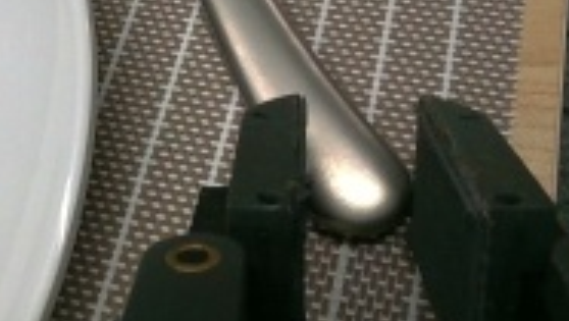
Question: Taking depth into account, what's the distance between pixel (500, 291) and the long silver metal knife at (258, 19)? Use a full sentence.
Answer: Going straight from pixel (500, 291) to the long silver metal knife at (258, 19) covers 6.7 cm.

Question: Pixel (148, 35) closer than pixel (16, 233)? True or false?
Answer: False

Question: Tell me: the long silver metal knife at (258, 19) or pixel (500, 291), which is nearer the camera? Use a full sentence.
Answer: Between the long silver metal knife at (258, 19) and pixel (500, 291), the lens is nearest to pixel (500, 291).

